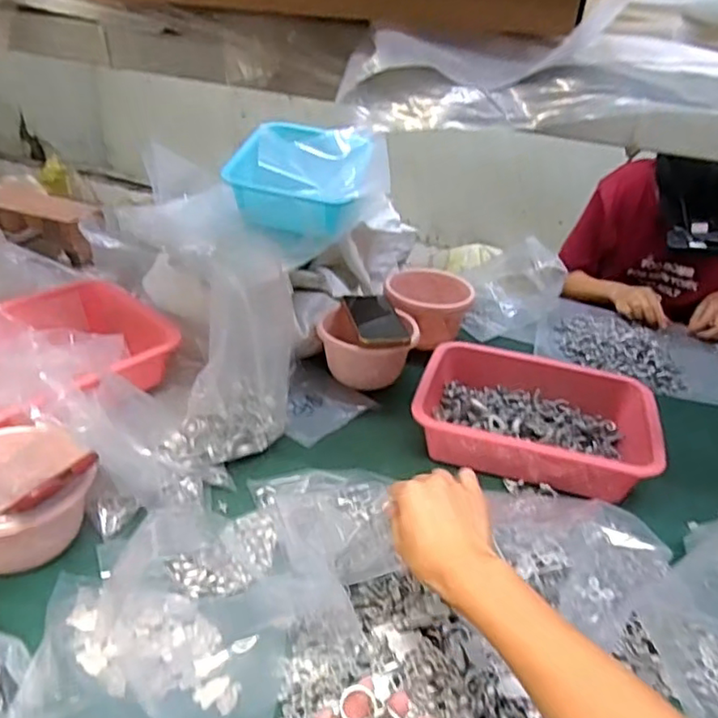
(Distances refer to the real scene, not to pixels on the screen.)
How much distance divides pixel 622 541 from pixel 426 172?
5.955 feet

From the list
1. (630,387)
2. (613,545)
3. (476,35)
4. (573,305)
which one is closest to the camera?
(476,35)

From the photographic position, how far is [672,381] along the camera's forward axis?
1.02 m

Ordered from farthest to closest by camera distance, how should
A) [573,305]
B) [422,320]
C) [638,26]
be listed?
[573,305] → [422,320] → [638,26]

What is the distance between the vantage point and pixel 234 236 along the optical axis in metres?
0.88

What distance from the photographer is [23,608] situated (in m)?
0.56

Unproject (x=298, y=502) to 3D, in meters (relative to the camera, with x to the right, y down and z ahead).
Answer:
(-0.066, 0.157, 0.673)

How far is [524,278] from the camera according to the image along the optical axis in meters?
1.28

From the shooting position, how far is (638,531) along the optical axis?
639 mm

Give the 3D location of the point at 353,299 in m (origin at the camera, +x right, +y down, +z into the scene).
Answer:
(-0.008, -0.099, 1.067)

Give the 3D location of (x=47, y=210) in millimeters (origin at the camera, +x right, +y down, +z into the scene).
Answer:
(-602, -286, 1255)

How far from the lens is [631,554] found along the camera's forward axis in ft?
2.04

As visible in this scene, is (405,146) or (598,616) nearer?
(598,616)

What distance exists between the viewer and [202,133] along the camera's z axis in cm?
261.8

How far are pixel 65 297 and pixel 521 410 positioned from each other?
681mm

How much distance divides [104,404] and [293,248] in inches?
14.47

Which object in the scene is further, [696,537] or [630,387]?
[630,387]

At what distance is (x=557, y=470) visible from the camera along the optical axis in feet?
2.46

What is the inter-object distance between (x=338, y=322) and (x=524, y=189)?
1.49 meters

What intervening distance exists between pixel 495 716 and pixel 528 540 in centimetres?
16.8

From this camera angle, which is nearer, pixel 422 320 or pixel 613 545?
pixel 613 545

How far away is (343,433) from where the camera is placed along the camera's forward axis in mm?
841

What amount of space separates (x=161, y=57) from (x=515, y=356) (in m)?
0.61
